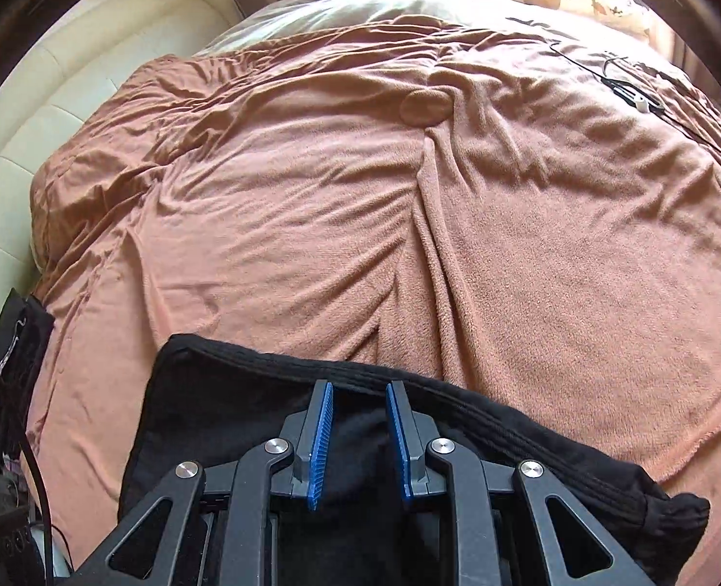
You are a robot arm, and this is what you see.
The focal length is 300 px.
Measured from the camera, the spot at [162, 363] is 158 millimeters away.
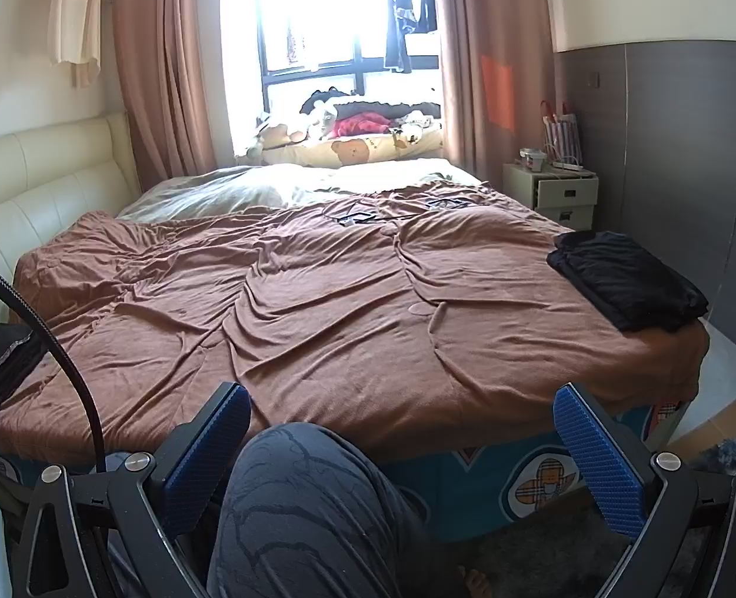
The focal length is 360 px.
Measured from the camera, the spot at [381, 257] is 636 millimeters away.
